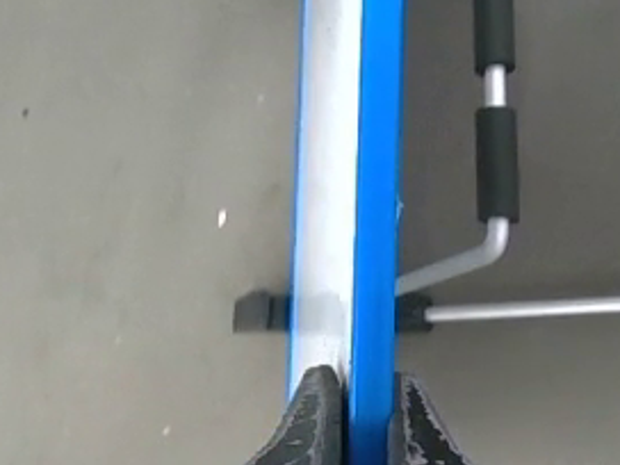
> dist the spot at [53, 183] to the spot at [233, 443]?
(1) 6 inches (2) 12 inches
1
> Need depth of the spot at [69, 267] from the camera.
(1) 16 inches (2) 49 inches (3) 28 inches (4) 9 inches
1
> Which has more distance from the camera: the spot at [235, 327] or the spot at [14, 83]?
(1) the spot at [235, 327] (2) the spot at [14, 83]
2
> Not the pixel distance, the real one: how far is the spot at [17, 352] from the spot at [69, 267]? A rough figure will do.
2 inches
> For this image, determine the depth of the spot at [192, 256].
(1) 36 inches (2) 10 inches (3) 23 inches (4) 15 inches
4
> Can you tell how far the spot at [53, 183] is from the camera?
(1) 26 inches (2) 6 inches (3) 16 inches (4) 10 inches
3
